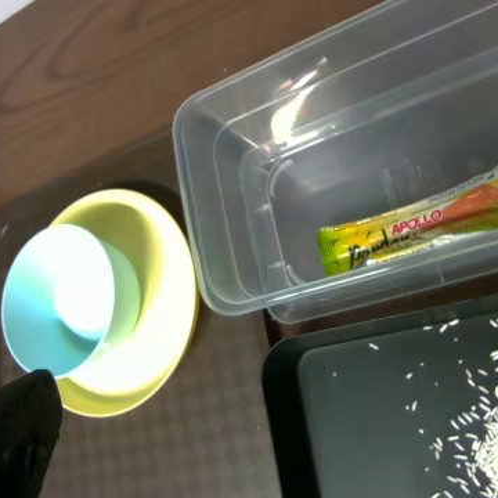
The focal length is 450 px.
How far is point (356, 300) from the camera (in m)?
0.306
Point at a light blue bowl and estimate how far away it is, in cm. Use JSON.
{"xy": [72, 291], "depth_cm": 40.1}
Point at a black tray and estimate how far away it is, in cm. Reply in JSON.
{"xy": [352, 448], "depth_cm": 29.3}
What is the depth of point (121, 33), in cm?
44.3
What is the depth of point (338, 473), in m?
0.294
